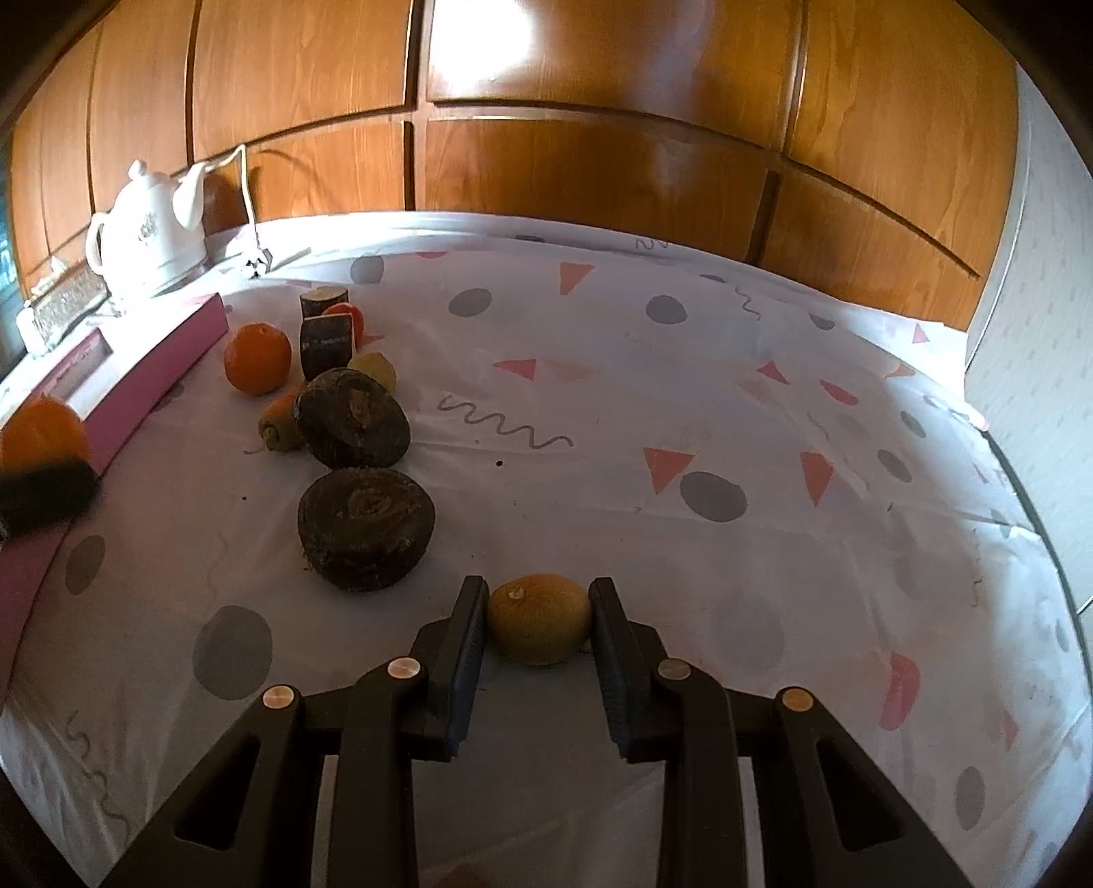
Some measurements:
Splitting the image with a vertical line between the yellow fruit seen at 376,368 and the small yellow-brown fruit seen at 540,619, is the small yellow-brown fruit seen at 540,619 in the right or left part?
right
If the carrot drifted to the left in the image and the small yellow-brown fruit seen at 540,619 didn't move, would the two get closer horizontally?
no
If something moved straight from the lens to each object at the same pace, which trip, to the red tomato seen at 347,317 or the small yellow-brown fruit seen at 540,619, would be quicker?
the small yellow-brown fruit
